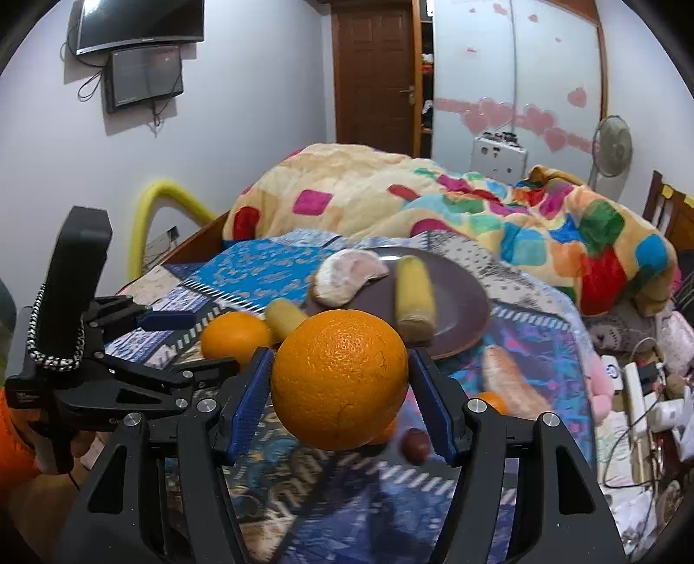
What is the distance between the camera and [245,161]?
153.9 cm

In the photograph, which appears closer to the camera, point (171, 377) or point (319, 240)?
point (171, 377)

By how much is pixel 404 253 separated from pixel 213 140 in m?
1.430

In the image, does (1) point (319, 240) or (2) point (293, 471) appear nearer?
(2) point (293, 471)

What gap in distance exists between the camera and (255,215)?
698 mm

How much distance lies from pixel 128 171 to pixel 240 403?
4.216ft

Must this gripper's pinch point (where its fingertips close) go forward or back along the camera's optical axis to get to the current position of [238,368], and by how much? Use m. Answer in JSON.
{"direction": "forward", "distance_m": 0.054}

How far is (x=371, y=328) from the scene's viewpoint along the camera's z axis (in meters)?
0.111

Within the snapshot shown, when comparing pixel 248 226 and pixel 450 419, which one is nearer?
pixel 450 419

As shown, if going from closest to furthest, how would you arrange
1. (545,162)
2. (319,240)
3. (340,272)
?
(340,272) → (319,240) → (545,162)

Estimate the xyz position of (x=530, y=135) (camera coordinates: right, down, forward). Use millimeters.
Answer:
(1369, -1087, 1317)

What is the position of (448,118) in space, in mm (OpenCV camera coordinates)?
(794, -1228, 1552)

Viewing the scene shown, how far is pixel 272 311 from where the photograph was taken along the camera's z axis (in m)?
0.238

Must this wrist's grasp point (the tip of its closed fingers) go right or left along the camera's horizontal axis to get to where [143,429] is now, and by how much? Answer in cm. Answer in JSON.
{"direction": "left", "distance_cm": 6.0}

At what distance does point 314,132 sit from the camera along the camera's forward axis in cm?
225.6

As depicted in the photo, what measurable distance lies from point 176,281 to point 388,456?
52.7 centimetres

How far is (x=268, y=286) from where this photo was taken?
1.056 ft

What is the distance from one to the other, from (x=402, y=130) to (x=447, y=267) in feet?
7.943

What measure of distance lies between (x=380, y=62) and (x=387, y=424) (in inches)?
110.24

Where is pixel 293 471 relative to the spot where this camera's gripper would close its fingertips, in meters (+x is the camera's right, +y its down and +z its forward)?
(-0.031, 0.086, 0.018)

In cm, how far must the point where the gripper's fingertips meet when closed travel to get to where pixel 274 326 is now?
11.5

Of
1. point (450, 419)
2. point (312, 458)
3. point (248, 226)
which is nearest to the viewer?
point (450, 419)

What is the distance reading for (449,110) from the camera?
59.52 inches

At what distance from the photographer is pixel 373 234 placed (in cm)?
52.2

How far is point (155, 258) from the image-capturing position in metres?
1.099

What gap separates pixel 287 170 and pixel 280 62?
5.201 feet

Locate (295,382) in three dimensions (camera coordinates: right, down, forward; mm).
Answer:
(-17, 36, 98)
